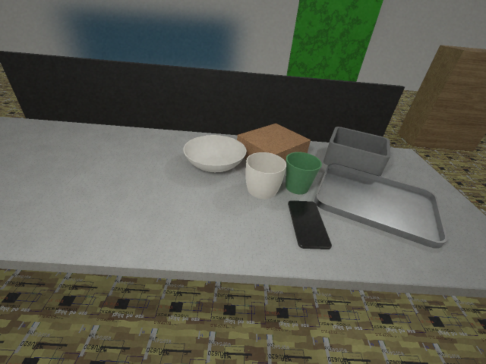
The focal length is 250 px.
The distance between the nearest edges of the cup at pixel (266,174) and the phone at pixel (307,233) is 4 cm.
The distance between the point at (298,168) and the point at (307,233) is 15 cm.
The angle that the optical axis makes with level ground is 36 deg.
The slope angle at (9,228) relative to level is 0 deg.
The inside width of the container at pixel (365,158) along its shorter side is 13 cm.
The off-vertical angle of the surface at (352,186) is 90 deg.
